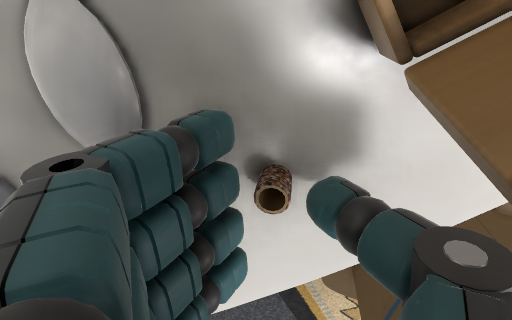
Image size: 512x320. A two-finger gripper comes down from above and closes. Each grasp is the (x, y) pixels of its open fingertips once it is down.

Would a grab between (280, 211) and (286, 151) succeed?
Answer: Yes

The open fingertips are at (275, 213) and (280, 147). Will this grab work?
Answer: Yes

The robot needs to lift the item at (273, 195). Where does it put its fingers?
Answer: [[241, 175], [309, 187]]

